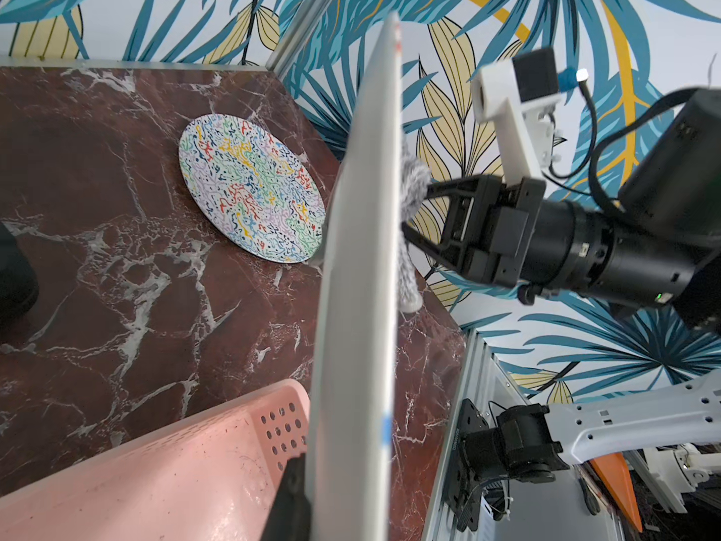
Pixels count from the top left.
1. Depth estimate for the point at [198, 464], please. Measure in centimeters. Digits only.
28.7
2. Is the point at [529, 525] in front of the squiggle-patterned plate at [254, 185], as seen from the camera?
No.
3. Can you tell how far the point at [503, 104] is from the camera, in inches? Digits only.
9.7
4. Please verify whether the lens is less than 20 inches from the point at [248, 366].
Yes.
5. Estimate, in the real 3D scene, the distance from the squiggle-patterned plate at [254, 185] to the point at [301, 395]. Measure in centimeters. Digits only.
32.6
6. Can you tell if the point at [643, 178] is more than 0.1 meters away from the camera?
Yes.
